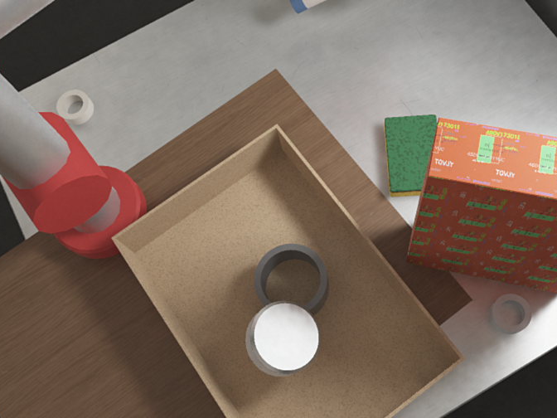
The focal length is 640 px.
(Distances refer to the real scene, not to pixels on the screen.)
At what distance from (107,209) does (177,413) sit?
0.278 metres

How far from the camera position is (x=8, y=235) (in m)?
1.685

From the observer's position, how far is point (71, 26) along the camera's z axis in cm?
187.6

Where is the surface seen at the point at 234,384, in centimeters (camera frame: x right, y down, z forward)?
(-5.6, 22.3, 82.2)

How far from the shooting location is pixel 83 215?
2.580ft

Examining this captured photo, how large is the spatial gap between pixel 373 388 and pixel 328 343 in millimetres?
79

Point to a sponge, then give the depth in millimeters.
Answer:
(408,152), 873 millimeters

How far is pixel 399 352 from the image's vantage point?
31.82 inches

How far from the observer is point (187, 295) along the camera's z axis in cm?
86.8

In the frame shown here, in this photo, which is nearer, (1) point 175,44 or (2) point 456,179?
(2) point 456,179

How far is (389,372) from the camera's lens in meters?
0.802

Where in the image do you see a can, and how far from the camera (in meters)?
(283,338), 0.742 meters

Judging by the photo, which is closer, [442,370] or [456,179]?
[456,179]

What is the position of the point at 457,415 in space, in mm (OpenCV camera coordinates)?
(398, 456, 1405)

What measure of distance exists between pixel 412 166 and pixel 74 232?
46.7 centimetres

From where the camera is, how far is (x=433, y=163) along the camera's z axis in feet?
1.837

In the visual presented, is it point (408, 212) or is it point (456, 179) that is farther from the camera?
point (408, 212)

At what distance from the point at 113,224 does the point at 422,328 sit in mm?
432

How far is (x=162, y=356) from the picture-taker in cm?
84.9

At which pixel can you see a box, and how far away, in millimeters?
(535, 205), 559 millimeters
